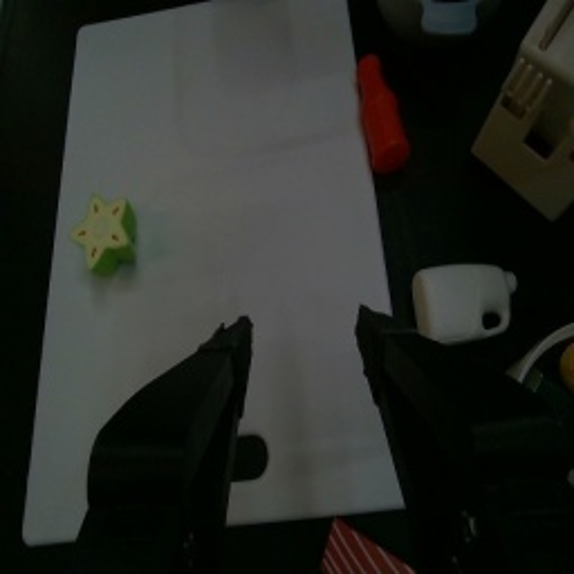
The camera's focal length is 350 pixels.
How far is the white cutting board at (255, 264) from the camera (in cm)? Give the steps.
Physical span ≈ 26.3 cm
Endpoints: (51, 276), (382, 257)
Span in pixels = √((382 − 51)² + (276 − 257)²) = 332 px
Depth = focal length × physical span ÷ span in pixels = 350 × 26.3 ÷ 332 = 27.7 cm
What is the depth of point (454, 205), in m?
0.268
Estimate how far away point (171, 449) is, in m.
0.061
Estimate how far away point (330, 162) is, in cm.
28.4
